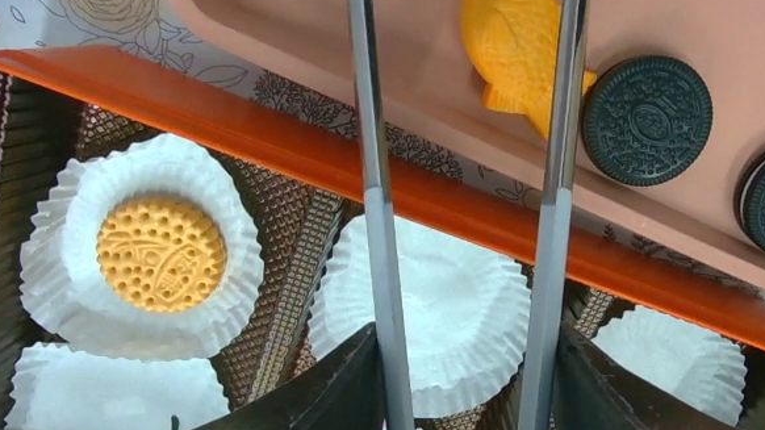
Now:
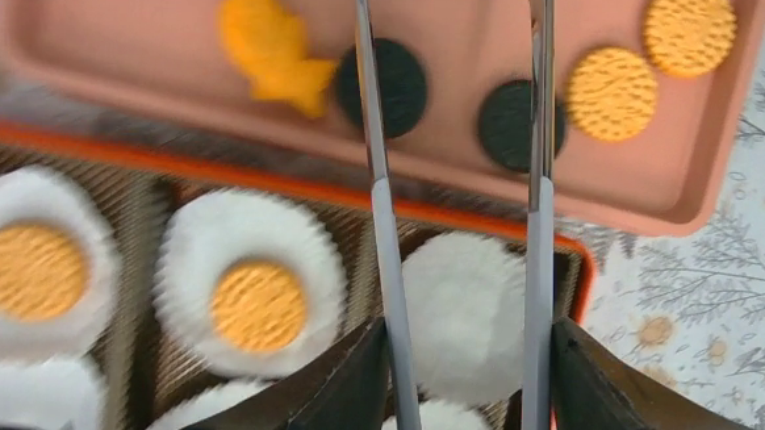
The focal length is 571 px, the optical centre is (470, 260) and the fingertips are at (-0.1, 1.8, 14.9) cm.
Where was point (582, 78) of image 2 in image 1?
out of view
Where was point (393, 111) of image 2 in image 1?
[652, 153]
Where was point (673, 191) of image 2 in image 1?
out of view
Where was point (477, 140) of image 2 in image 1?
[738, 205]
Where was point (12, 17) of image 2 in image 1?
out of view
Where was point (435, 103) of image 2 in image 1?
[703, 152]
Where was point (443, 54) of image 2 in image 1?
[731, 89]
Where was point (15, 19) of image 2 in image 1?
out of view
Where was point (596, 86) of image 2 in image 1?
out of view
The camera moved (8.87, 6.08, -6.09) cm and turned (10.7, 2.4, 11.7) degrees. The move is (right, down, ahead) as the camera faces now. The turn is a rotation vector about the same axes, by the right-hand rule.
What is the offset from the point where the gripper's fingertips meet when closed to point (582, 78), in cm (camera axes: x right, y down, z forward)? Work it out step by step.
Same point in image 1: out of view, so can't triangulate
Depth by eye ≈ 28.6 cm
Right of the camera = (x − centre x) × depth ÷ focal length = (582 − 470) × 28.6 ÷ 571 = 5.6 cm
Down from the camera = (y − centre y) × depth ÷ focal length = (78 − 260) × 28.6 ÷ 571 = -9.1 cm
Offset = (right, down, depth) − fingertips = (5.6, -9.1, 28.6) − (-0.1, 1.8, 14.9) = (5.7, -10.9, 13.7) cm
Between the fingers? no
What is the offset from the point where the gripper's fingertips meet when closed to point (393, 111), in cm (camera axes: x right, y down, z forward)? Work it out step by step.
Same point in image 1: (652, 153)
Lens distortion: small
Corrected for the turn = (652, 153) rotated by (-10.7, -2.4, -11.7) degrees = (608, 230)
Shift in x = 608 − 393 = 215 px
Pixels from centre = 608 − 470 = 138 px
Depth = (focal length × move right − pixels from centre × move ahead) ÷ shift = (571 × 8.87 − 138 × (-6.09)) ÷ 215 = (5064.77 − (-840.42)) ÷ 215 = 5905.19 ÷ 215 = 27.5 cm
Right of the camera = (x − centre x) × depth ÷ focal length = (393 − 470) × 27.5 ÷ 571 = -3.7 cm
Down from the camera = (y − centre y) × depth ÷ focal length = (111 − 260) × 27.5 ÷ 571 = -7.2 cm
Offset = (right, down, depth) − fingertips = (-3.7, -7.2, 27.5) − (-0.1, 1.8, 14.9) = (-3.6, -9.0, 12.6) cm
Between the fingers? no
